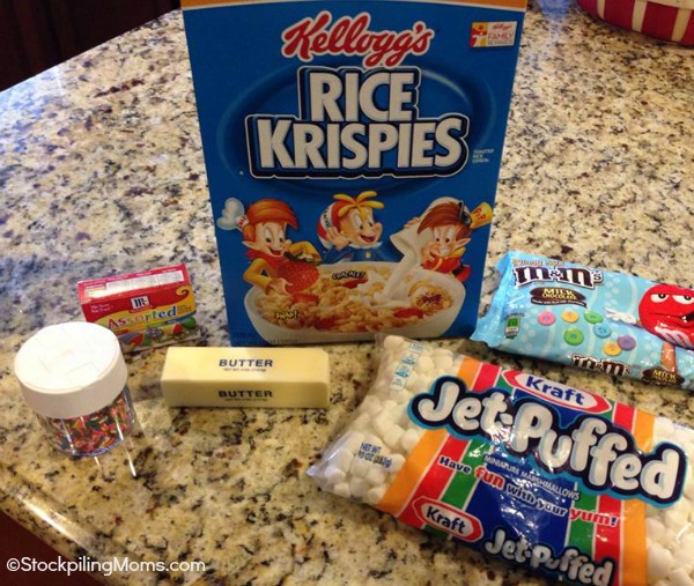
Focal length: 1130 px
The sprinkles jar at <76, 386> has a depth from the camera of 72.7cm.
The nearer to the camera, of pixel <641, 266> and the stick of butter at <245, 377>, is the stick of butter at <245, 377>.
The depth of pixel <230, 220> is 77.4cm.
The z-distance from the camera to pixel <260, 497> is 75.8cm.
Measured in 3D, the distance from the sprinkles jar at <76, 386> to the stick of butter at <245, 377> is 12.2cm.
The distance from the camera to pixel <5, 430> is 79.6cm.
